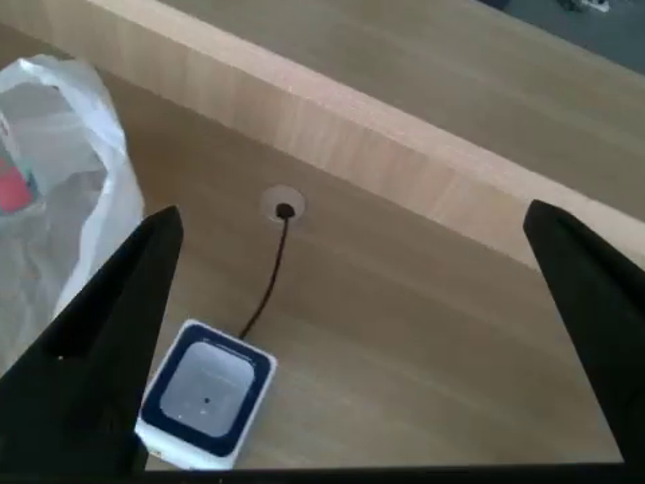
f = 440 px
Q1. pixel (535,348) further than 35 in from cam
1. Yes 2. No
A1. 2

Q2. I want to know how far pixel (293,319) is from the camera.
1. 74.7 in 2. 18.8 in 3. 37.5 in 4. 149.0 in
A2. 2

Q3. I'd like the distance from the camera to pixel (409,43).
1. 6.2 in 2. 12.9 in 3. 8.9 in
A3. 2

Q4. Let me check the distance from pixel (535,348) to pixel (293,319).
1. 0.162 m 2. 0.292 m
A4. 2

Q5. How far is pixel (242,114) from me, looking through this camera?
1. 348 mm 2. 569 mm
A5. 2

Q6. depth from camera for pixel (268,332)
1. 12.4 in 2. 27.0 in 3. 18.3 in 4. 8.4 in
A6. 3

